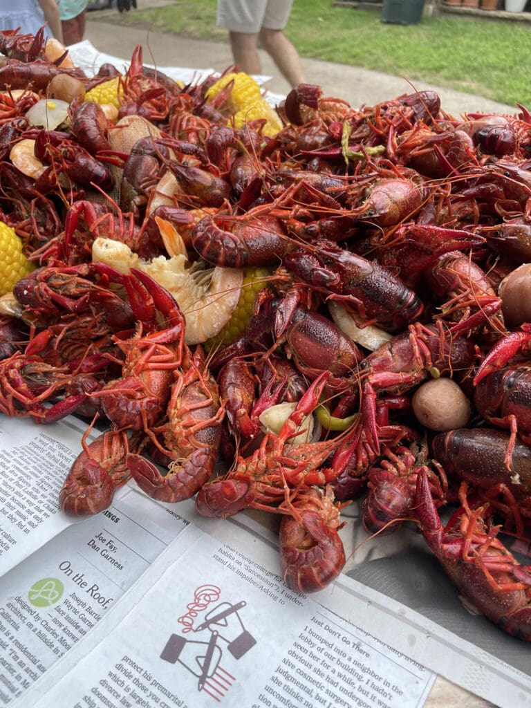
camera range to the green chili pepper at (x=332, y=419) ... 37.3 cm
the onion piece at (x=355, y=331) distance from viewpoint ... 37.6 cm
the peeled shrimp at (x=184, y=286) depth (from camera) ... 40.4 cm
